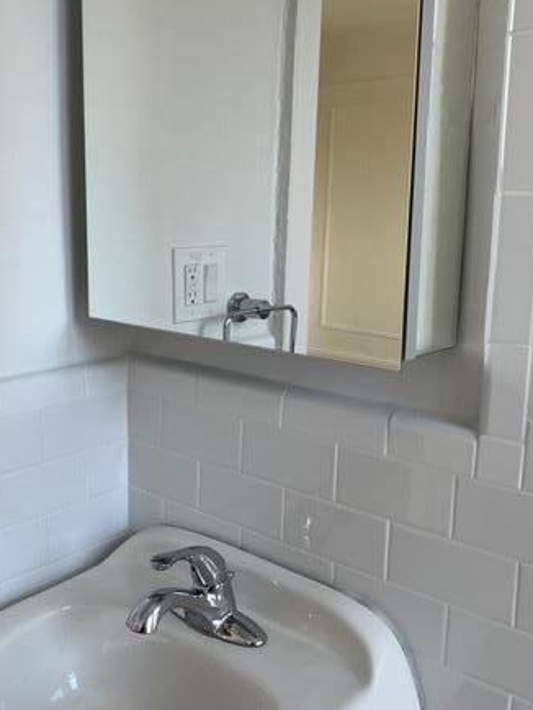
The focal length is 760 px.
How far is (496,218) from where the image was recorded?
90cm

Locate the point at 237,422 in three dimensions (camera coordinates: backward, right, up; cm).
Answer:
(-119, -5, -11)

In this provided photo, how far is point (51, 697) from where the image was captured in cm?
112

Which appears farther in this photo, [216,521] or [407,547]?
[216,521]

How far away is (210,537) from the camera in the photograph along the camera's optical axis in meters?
1.27

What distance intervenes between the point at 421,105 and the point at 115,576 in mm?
875

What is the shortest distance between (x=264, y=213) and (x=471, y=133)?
29cm

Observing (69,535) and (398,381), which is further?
(69,535)

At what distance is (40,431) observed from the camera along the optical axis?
123cm

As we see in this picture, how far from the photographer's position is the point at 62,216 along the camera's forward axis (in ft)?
3.93

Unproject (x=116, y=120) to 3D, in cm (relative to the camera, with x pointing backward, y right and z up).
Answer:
(-116, -23, 36)

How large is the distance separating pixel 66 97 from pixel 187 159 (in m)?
0.23

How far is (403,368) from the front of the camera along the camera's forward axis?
981 millimetres

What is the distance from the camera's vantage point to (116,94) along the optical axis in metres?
1.15

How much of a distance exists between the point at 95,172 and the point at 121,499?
1.93 feet

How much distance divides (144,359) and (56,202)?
0.31 meters

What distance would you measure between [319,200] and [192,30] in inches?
13.7

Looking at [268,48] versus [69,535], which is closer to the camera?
[268,48]

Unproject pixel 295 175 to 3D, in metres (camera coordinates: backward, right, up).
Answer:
(-1.00, 0.04, 0.24)

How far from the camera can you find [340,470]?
1080 millimetres

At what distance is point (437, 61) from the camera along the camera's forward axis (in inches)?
33.5
